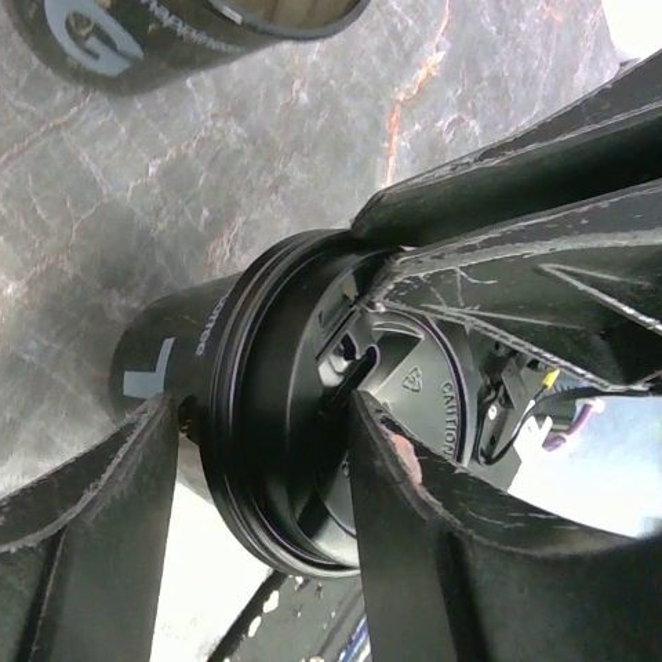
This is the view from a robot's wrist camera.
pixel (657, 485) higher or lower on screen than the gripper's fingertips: Lower.
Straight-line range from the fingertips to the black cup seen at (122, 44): 10.2 centimetres.
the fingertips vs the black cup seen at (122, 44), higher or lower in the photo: Lower.
